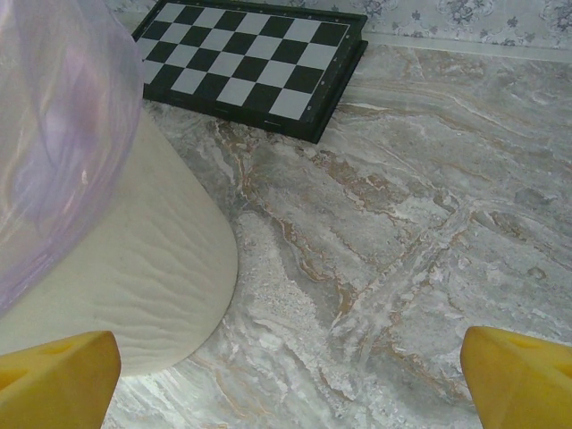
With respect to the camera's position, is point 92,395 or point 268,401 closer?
point 92,395

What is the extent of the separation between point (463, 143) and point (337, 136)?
0.144 metres

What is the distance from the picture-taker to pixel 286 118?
1.349 ft

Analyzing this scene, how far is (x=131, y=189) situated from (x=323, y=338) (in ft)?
0.757

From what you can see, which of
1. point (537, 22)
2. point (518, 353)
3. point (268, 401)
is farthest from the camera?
point (537, 22)

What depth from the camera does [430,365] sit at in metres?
0.309

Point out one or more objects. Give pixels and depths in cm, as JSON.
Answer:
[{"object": "folded chessboard", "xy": [250, 63], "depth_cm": 46.3}]

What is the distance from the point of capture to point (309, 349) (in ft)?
1.110

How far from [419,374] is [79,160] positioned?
0.310m

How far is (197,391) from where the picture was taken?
1.134 feet

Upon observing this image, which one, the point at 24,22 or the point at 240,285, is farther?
the point at 240,285

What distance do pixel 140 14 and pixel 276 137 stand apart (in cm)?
43.2

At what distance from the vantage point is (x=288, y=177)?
16.72 inches

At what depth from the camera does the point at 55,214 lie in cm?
15.6

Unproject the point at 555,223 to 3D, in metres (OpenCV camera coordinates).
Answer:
(0.260, 0.009, 0.334)

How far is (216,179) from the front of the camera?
448 millimetres

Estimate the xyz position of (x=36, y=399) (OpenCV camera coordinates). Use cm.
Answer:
(-4.7, 3.5, 6.5)

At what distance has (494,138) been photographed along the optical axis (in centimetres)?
38.4
